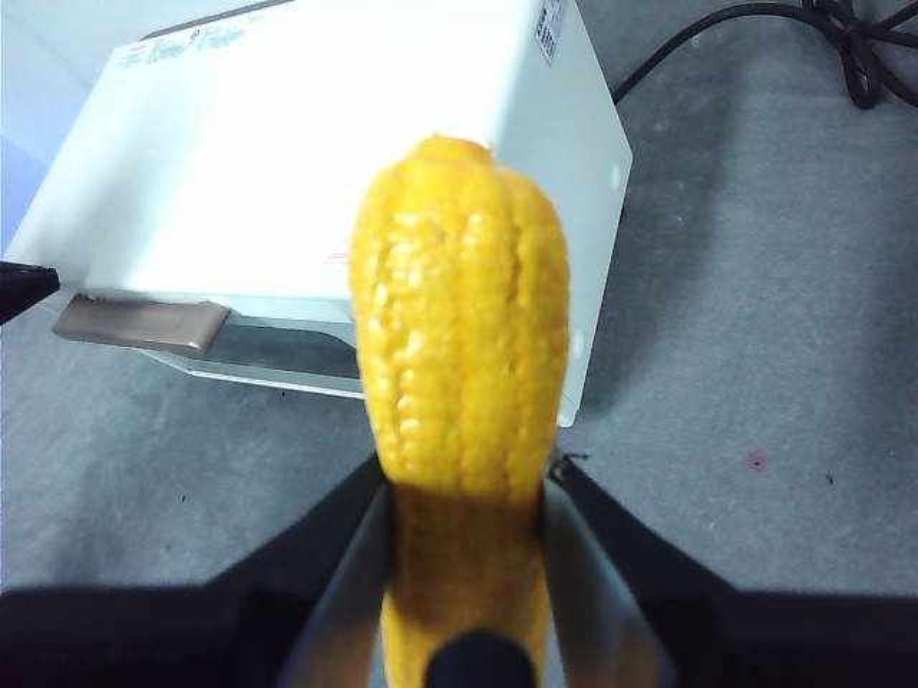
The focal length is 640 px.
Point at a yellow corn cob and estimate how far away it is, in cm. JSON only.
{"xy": [456, 251], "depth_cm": 9.6}
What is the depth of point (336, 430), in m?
0.52
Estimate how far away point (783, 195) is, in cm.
43.2
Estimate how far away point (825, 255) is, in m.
0.40
